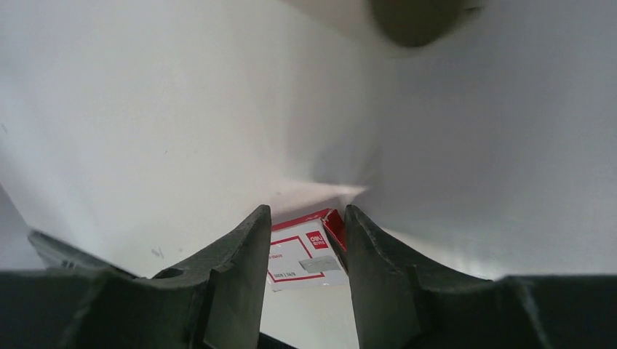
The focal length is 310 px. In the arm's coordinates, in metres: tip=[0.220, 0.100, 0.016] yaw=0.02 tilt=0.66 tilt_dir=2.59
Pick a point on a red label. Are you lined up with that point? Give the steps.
Red label: at (316, 239)
Spot straight below the gripper: (318, 200)
Error right in the picture ~ 0.006 m
Error up in the picture ~ -0.015 m
Picture right, in the arm's axes = (cos(yaw), sin(yaw)) = (cos(0.02), sin(0.02)) = (1.000, 0.020)
Picture up, in the arm's axes = (-sin(yaw), cos(yaw)) = (-0.020, 1.000)
Move = error right * picture right + error up * picture up = 0.006 * (1.000, 0.020) + (-0.015) * (-0.020, 1.000) = (0.006, -0.015) m
Goal = tip + move = (0.220, 0.100) + (0.006, -0.015) = (0.226, 0.085) m
Length of the move = sqrt(0.006**2 + (-0.015)**2) = 0.016 m
Lined up (within 0.02 m)? 0.016 < 0.02, so yes
